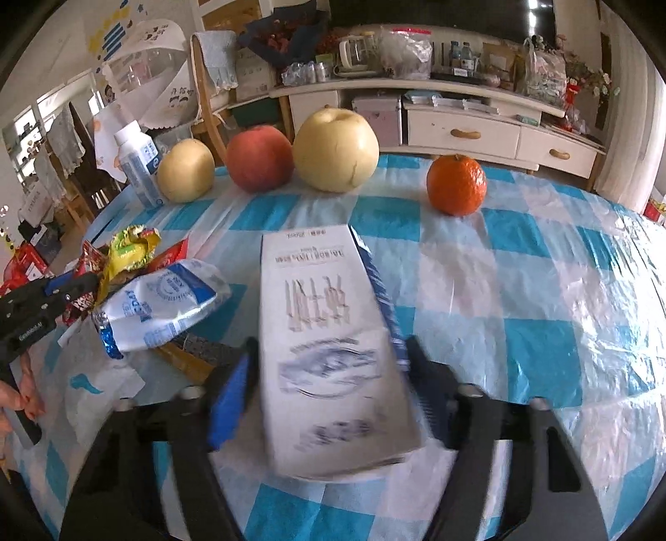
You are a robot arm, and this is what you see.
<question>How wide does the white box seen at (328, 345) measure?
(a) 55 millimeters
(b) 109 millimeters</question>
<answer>a</answer>
